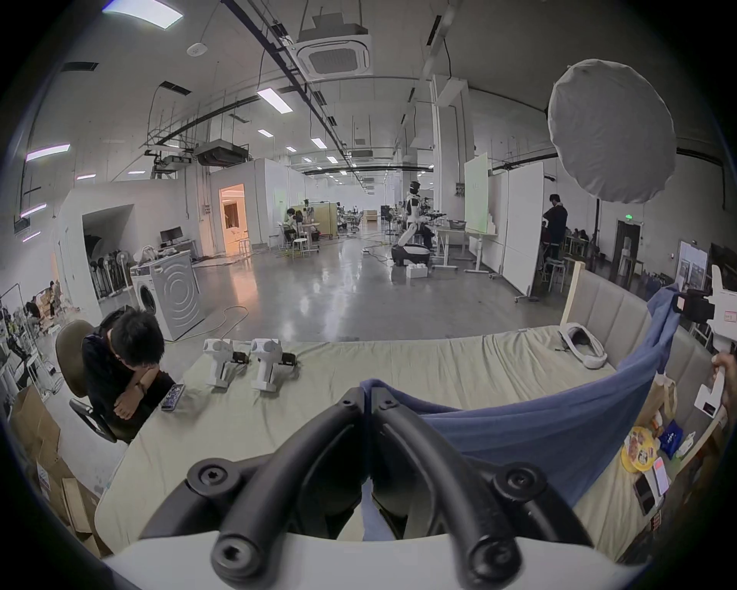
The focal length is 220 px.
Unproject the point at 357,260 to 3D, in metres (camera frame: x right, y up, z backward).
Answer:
(-0.219, 0.733, -4.438)

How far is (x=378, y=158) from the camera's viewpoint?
6119mm

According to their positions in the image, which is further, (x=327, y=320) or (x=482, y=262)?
(x=482, y=262)

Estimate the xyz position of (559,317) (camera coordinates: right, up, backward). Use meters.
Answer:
(2.275, -0.247, -1.929)

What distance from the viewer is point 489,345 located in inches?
34.28

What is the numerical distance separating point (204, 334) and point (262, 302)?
90.5cm

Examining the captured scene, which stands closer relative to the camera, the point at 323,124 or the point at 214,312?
the point at 214,312

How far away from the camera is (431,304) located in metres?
2.47

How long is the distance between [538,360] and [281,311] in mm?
2380

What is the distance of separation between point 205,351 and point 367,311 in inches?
70.67

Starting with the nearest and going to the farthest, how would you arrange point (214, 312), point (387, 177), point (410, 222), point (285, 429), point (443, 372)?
1. point (285, 429)
2. point (443, 372)
3. point (214, 312)
4. point (410, 222)
5. point (387, 177)

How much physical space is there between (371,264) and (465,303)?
216.2 centimetres

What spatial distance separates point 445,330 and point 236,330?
6.739ft

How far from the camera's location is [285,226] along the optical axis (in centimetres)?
573.1

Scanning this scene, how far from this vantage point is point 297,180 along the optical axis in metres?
6.21

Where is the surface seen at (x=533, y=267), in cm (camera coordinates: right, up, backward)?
(206.1, 35.9, -220.6)

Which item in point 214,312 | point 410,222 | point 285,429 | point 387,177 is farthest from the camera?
point 387,177

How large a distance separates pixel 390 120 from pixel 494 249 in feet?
17.45

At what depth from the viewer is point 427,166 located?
5904 mm

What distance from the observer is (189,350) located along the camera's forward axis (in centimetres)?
153.4

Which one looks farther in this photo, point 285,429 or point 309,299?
point 309,299

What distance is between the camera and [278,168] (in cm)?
576.9

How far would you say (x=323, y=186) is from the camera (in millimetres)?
6283
